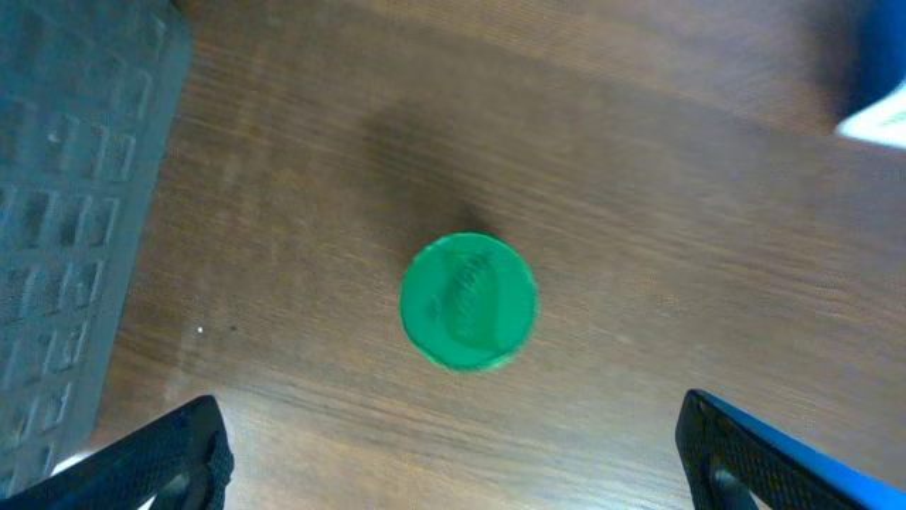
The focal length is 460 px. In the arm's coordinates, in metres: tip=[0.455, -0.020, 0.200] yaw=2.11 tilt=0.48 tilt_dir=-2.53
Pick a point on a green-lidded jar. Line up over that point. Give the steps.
Green-lidded jar: at (467, 295)
Spot straight below the gripper: (462, 332)
Error right in the picture ~ 0.002 m
Error up in the picture ~ 0.017 m
Picture right, in the arm's axes = (cos(yaw), sin(yaw)) = (cos(2.11), sin(2.11)) = (-0.513, 0.858)
Picture up, in the arm's axes = (-sin(yaw), cos(yaw)) = (-0.858, -0.513)
Move = error right * picture right + error up * picture up = 0.002 * (-0.513, 0.858) + 0.017 * (-0.858, -0.513) = (-0.016, -0.007) m
Goal = tip + move = (0.455, -0.020) + (-0.016, -0.007) = (0.439, -0.027) m
Distance to move = sqrt((-0.016)**2 + (-0.007)**2) = 0.017 m
Lined up before moving (within 0.02 m)? 0.017 < 0.02, so yes
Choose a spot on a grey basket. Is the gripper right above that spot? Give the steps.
Grey basket: at (92, 51)
Spot straight below the gripper: (462, 332)
Error right in the picture ~ -0.177 m
Error up in the picture ~ 0.131 m
Picture right, in the arm's axes = (cos(yaw), sin(yaw)) = (cos(2.11), sin(2.11)) = (-0.513, 0.858)
Picture up, in the arm's axes = (-sin(yaw), cos(yaw)) = (-0.858, -0.513)
Move = error right * picture right + error up * picture up = -0.177 * (-0.513, 0.858) + 0.131 * (-0.858, -0.513) = (-0.022, -0.219) m
Goal = tip + move = (0.455, -0.020) + (-0.022, -0.219) = (0.433, -0.239) m
Distance to move = sqrt((-0.022)**2 + (-0.219)**2) = 0.220 m
Lined up (within 0.02 m)? 0.220 >= 0.02, so no
